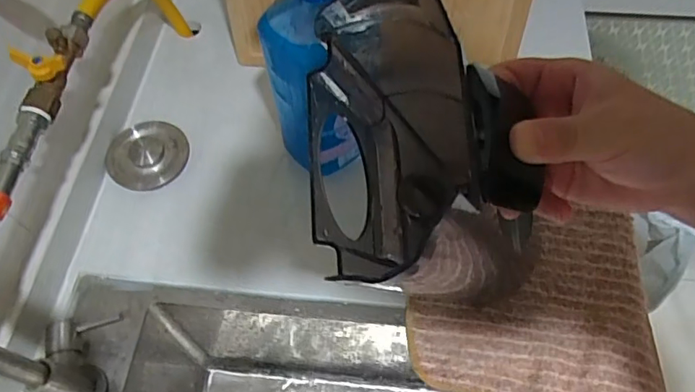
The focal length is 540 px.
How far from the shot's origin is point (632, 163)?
0.776 ft

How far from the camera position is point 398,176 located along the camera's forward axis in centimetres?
33.2

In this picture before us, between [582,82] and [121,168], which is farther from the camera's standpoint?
[121,168]

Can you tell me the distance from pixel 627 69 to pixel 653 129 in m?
0.71

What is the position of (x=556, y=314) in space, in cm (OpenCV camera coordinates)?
(18.4, 10.4, 47.6)

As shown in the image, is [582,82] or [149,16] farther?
[149,16]

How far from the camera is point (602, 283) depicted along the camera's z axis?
49.0cm

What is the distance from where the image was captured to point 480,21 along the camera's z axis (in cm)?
57.4

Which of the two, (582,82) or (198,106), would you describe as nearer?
(582,82)

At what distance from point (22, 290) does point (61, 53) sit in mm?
201

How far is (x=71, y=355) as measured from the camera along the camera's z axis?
17.21 inches

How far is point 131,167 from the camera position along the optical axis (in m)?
0.55

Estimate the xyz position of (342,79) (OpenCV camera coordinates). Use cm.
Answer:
(-0.3, -6.1, 28.3)

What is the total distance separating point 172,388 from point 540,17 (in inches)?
24.96

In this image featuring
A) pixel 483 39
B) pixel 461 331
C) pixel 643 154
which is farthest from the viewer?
pixel 483 39

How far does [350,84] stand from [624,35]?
2.173 feet

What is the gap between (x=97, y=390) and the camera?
460 millimetres

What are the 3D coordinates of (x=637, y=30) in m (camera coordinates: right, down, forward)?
(0.415, -0.236, 0.774)

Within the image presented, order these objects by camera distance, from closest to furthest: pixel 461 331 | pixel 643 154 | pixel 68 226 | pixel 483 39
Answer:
pixel 643 154, pixel 461 331, pixel 68 226, pixel 483 39

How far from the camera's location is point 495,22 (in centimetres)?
57.3

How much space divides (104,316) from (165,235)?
0.295 ft

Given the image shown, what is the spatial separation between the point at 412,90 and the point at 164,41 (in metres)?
0.44

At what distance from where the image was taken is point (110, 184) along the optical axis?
0.54 meters
